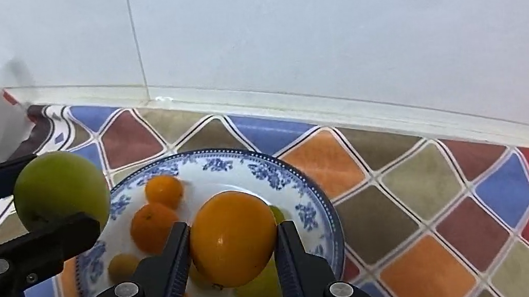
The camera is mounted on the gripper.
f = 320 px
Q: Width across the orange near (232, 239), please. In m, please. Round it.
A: The orange near (232, 239): about 0.03 metres.
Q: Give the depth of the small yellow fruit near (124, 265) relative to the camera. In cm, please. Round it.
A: 22 centimetres from the camera.
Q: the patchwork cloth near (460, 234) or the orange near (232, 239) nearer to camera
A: The closer one is the orange.
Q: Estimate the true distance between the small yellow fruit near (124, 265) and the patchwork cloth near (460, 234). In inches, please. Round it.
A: Estimated: 12 inches.
